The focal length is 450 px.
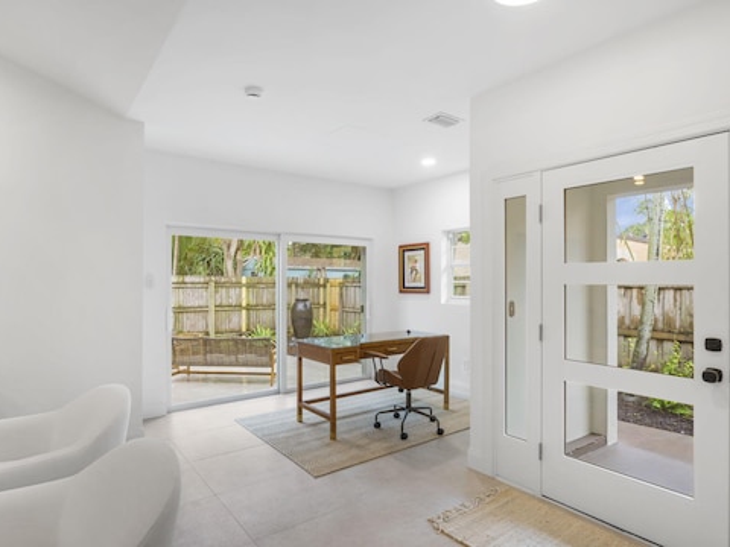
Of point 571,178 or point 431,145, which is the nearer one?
point 571,178

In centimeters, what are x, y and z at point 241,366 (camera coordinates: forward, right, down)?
(521, -146, 110)

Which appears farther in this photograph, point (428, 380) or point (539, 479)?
point (428, 380)

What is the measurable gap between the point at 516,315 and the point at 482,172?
3.25 feet

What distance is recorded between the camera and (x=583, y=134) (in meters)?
2.57

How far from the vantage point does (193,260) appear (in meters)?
4.80

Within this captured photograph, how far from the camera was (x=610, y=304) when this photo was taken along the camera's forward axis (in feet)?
8.29

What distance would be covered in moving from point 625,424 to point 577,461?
0.35m

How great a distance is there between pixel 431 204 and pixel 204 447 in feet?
12.5

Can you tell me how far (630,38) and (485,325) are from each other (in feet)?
5.98

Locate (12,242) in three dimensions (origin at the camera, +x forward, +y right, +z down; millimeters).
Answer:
(2886, -2325, -205)

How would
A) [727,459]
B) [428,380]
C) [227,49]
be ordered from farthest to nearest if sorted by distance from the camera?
1. [428,380]
2. [227,49]
3. [727,459]

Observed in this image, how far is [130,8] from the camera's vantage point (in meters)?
2.17

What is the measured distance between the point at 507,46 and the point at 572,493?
2.57m

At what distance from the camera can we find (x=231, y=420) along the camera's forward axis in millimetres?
4301

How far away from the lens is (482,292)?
308 cm

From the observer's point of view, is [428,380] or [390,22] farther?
[428,380]

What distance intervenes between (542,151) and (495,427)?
5.98 feet

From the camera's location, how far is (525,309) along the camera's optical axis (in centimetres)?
288

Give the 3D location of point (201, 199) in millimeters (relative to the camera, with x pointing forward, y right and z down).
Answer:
(4723, -1752, -787)

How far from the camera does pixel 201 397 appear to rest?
4.85m

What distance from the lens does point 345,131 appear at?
12.8 ft

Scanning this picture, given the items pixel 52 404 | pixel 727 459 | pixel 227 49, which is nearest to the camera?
pixel 727 459
